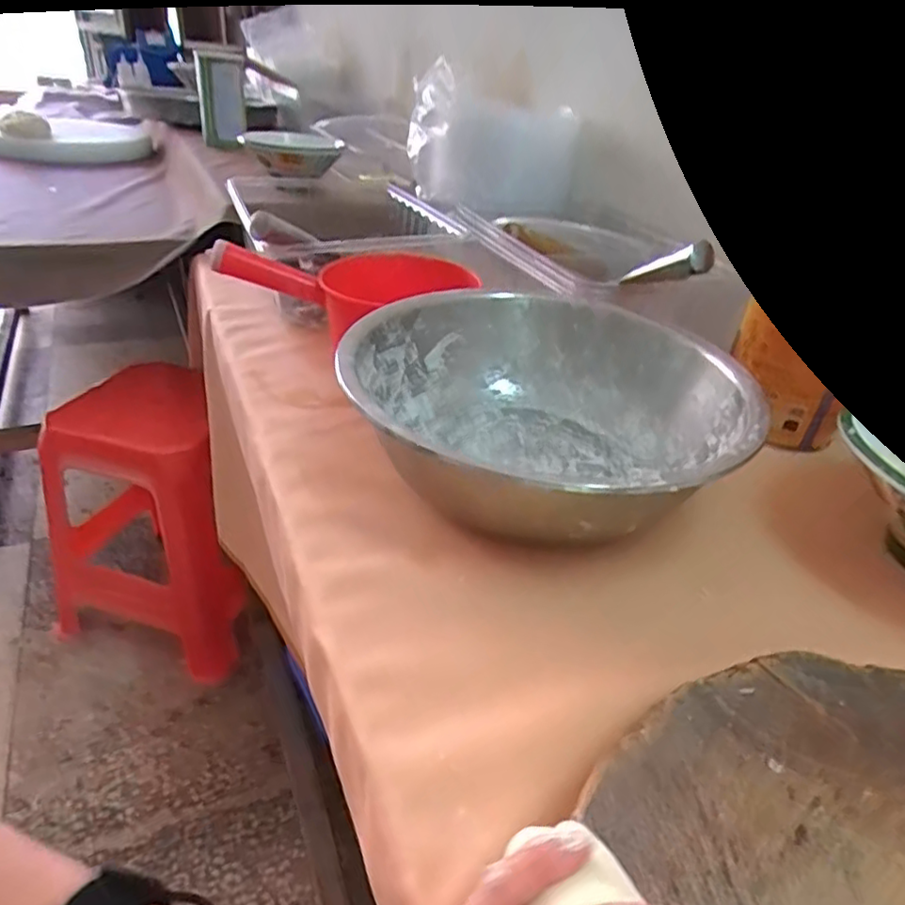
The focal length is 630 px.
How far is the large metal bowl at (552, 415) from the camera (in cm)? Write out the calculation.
Endpoints: (335, 377), (768, 407)
Physical span ≈ 39.5 cm
Apparent span = √((768 - 335)² + (407 - 377)²) = 434 px
Depth = focal length × physical span / apparent span = 630 × 39.5 / 434 = 57.3 cm
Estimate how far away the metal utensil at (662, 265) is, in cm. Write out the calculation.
Endpoints: (620, 284), (714, 250)
Physical span ≈ 10.2 cm
Apparent span = √((714 - 620)² + (284 - 250)²) = 100 px
Depth = focal length × physical span / apparent span = 630 × 10.2 / 100 = 64.3 cm
